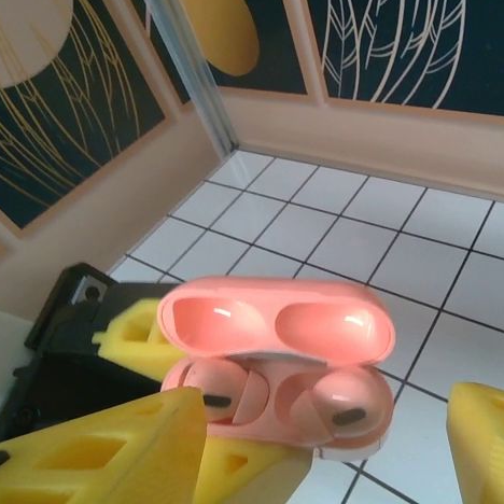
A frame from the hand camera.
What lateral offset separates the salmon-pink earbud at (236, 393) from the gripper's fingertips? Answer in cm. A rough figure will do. 2 centimeters to the left.
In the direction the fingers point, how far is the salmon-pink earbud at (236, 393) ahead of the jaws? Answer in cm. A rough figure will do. 1 centimeter.
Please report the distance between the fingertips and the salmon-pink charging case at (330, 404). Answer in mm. 2 millimeters.
